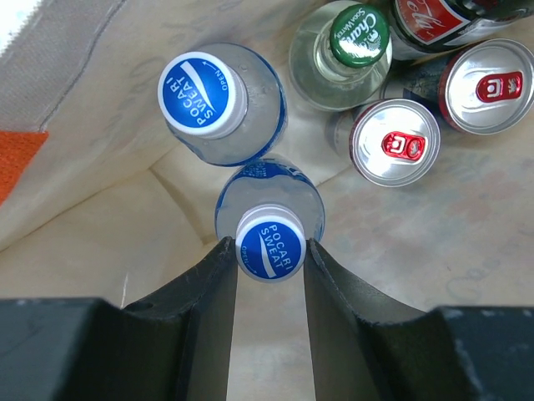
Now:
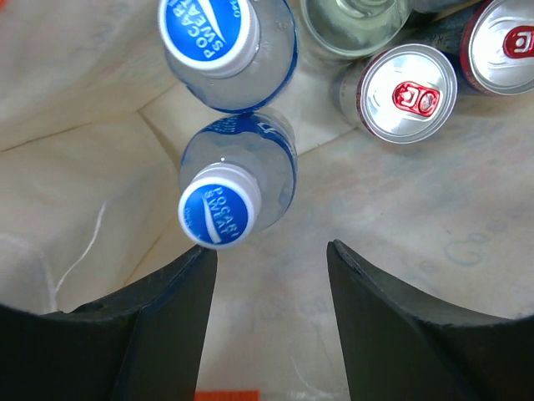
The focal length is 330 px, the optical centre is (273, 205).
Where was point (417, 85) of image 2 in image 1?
[403, 134]
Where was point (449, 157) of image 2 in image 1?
[443, 191]
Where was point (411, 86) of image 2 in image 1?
[398, 135]
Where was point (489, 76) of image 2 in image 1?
[467, 119]
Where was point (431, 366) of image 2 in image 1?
on the gripper
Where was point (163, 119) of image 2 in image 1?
[172, 174]
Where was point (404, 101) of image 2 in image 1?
[392, 149]
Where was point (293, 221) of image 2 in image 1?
hidden
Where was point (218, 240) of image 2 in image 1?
moved
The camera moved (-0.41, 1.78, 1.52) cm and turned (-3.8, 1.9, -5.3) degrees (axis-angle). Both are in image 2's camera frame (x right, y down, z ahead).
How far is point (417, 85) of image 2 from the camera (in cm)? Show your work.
Same point in image 1: (403, 134)
Lens distortion: small
Without the rotation = (403, 134) rotated by (3.8, -1.9, 5.3) degrees = (399, 124)
Disparity in y = 124 - 85 = 39 px
Pixels from centre = 124 - 205 = -81 px
Depth = (focal length * move down - pixels from centre * move ahead) / disparity = (330 * 1.78 - (-81) * 1.52) / 39 = (587.4 - (-123.12)) / 39 = 710.52 / 39 = 18.2 cm
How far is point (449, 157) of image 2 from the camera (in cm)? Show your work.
Same point in image 1: (443, 191)
Lens distortion: small
Without the rotation = (443, 191) rotated by (3.8, -1.9, 5.3) degrees = (431, 185)
Disparity in y = 185 - 157 = 28 px
Pixels from centre = 185 - 205 = -20 px
Depth = (focal length * move down - pixels from centre * move ahead) / disparity = (330 * 1.78 - (-20) * 1.52) / 28 = (587.4 - (-30.4)) / 28 = 617.8 / 28 = 22.1 cm
